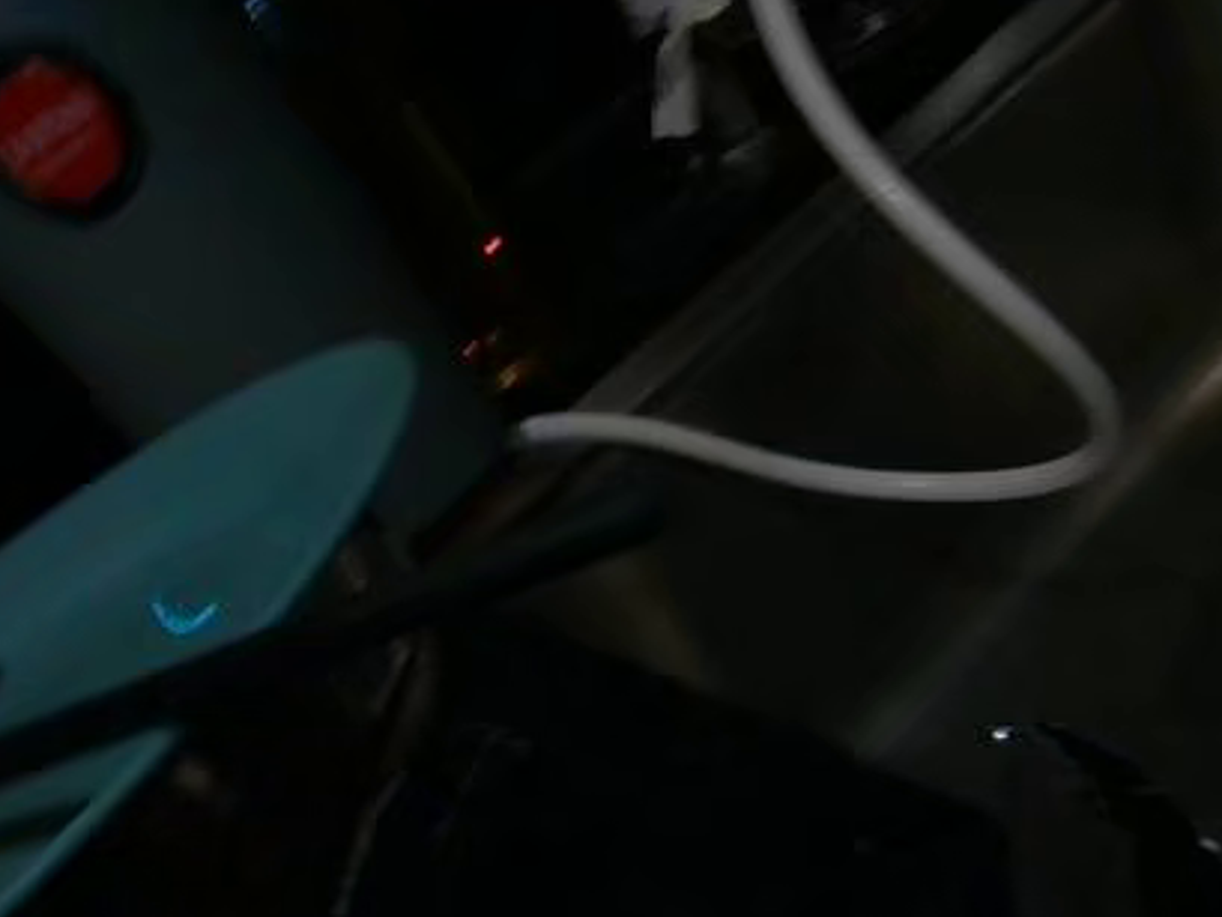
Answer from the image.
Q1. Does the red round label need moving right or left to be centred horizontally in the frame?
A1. right

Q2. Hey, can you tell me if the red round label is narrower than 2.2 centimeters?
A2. nope

